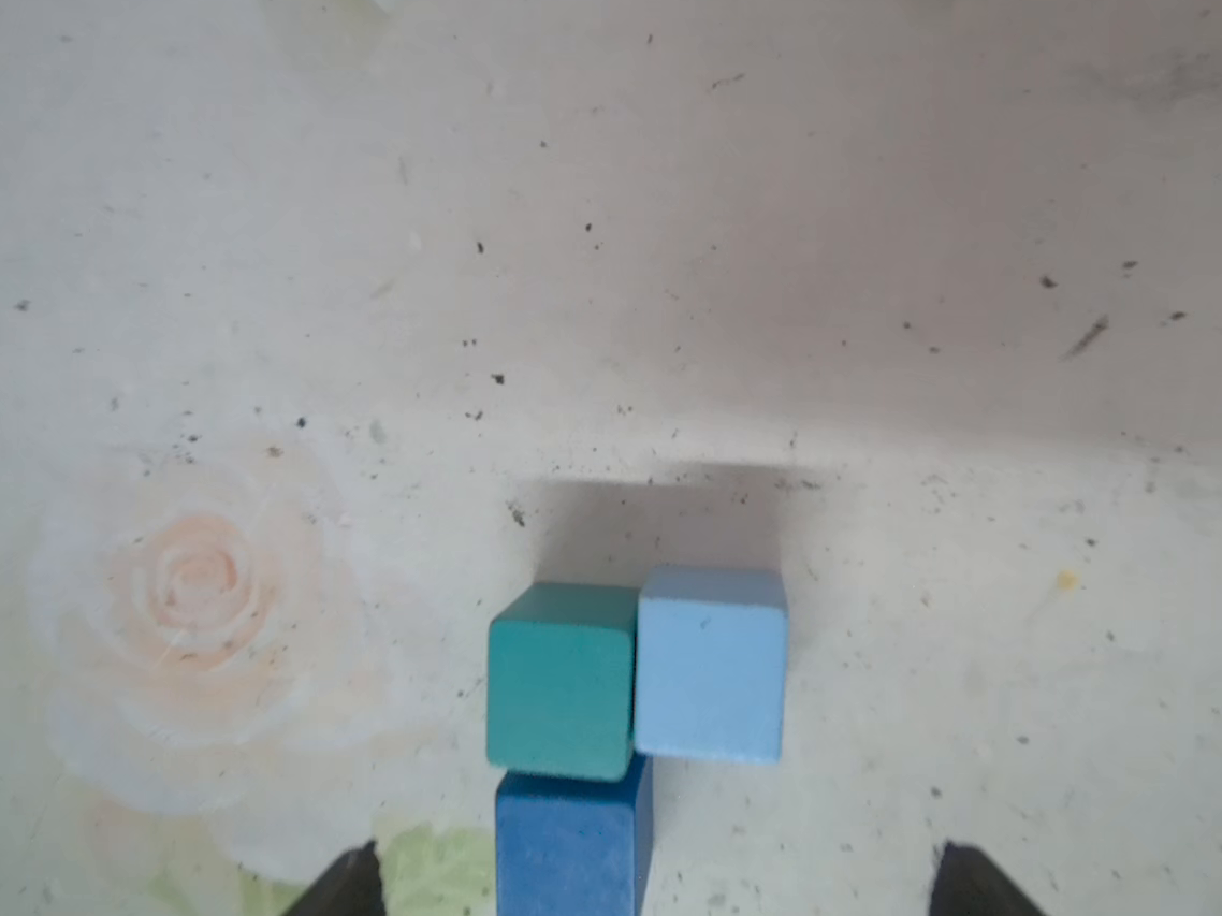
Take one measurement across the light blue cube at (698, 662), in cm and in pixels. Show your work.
Real span ≈ 2.9 cm
Edge pixels: (637, 660), (786, 667)
Apparent span = √((786 - 637)² + (667 - 660)²) = 149 px
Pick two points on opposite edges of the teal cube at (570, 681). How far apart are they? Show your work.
Real span ≈ 3.0 cm
Edge pixels: (487, 679), (632, 683)
Apparent span = √((632 - 487)² + (683 - 679)²) = 145 px
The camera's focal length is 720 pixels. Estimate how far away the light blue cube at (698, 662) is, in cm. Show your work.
Depth = focal length · real span / apparent span = 720 · 2.9 / 149 = 14.0 cm
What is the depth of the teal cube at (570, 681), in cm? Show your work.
Depth = focal length · real span / apparent span = 720 · 3.0 / 145 = 14.9 cm
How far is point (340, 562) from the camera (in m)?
0.181
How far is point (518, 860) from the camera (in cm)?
15.1
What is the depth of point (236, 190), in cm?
17.5
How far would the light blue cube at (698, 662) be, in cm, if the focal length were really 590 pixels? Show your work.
Depth = focal length · real span / apparent span = 590 · 2.9 / 149 = 11.5 cm
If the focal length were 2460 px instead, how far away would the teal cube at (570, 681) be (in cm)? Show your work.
Depth = focal length · real span / apparent span = 2460 · 3.0 / 145 = 50.9 cm
